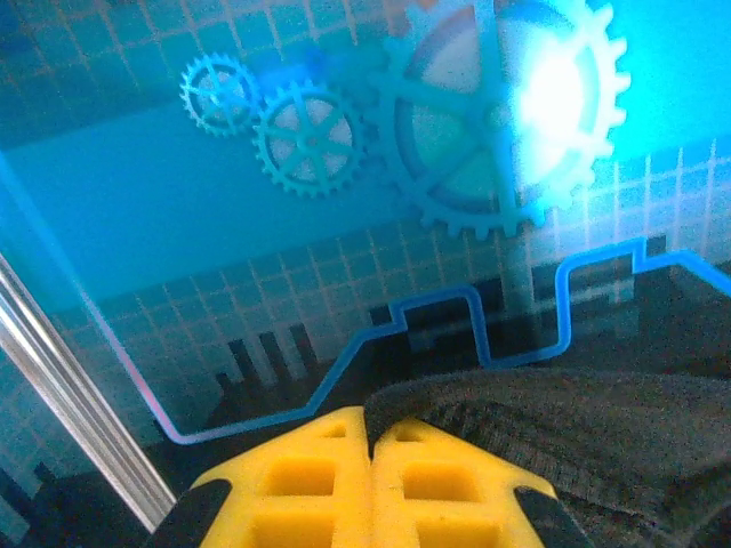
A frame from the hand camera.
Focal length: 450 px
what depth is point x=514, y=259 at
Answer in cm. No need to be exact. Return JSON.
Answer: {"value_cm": 56}
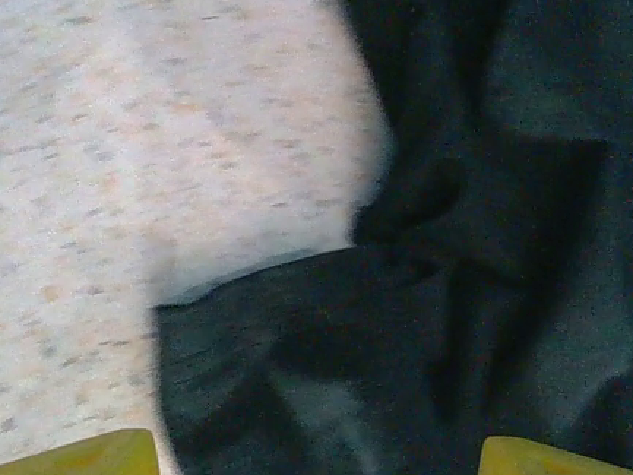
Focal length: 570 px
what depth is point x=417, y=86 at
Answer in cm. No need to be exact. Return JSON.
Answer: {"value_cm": 19}
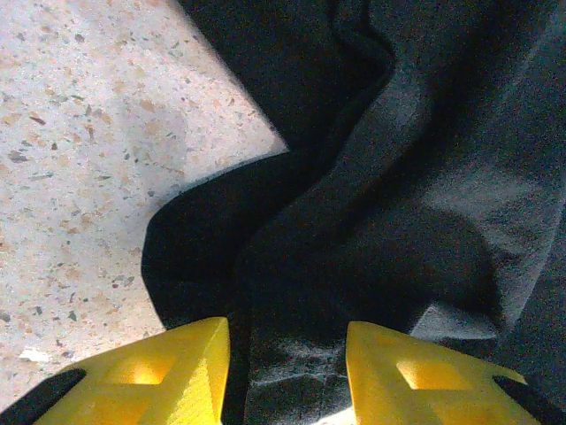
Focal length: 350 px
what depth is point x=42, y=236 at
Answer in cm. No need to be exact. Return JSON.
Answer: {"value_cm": 10}
